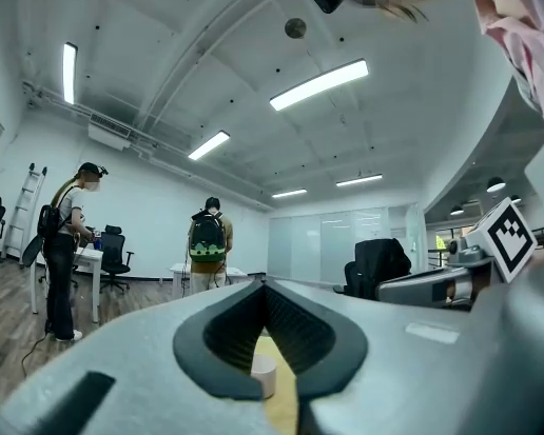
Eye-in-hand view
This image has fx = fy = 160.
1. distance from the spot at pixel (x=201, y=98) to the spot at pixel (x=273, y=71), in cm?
135.9 cm
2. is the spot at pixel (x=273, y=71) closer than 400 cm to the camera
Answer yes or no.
Yes
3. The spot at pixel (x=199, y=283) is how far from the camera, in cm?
135.3 cm
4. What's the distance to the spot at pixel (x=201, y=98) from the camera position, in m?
2.252 m
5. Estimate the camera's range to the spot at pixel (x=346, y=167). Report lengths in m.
4.570 m
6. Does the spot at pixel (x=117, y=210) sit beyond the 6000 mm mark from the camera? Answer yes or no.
No
